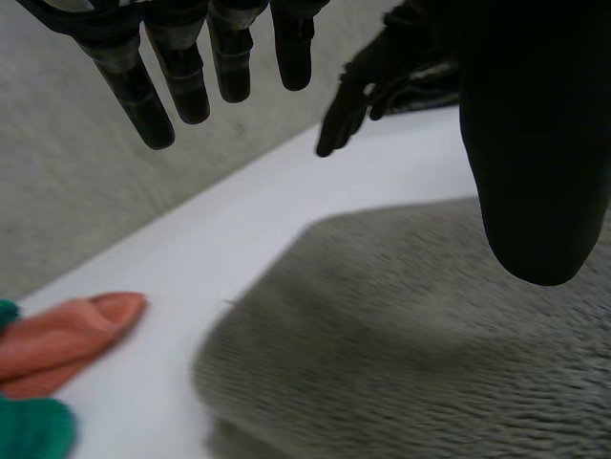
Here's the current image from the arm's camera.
<question>Work out how far the surface at x=352, y=141 is from the camera's viewpoint. (in centimeters) No need to be exact. Number only.</question>
<answer>61</answer>
<question>depth from camera for the surface at x=159, y=401
(in centimeters) No need to be exact. Number only.</question>
<answer>25</answer>
<question>Is the surface at x=181, y=150 more in the foreground than the surface at x=80, y=120?</question>
<answer>no</answer>
